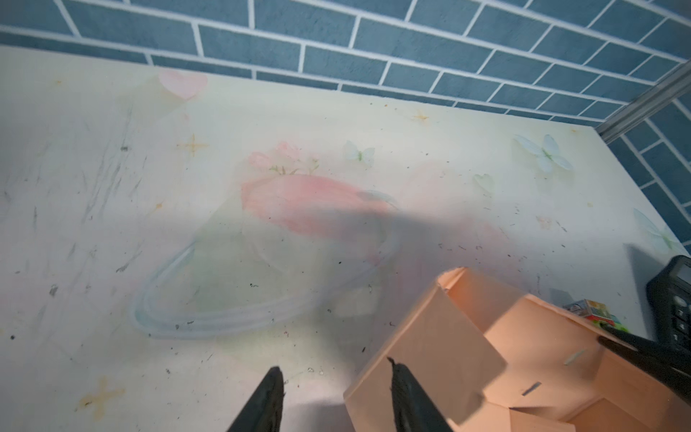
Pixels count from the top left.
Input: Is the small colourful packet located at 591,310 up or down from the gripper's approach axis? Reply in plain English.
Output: In the gripper's own frame, pointing straight at the small colourful packet located at 591,310 requires the gripper to move down.
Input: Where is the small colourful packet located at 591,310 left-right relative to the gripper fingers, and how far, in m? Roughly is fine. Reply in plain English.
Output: The left/right gap between the gripper fingers and the small colourful packet located at 591,310 measures 0.29 m right.
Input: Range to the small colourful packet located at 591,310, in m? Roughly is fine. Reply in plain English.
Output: The small colourful packet located at 591,310 lies at roughly 0.27 m from the camera.
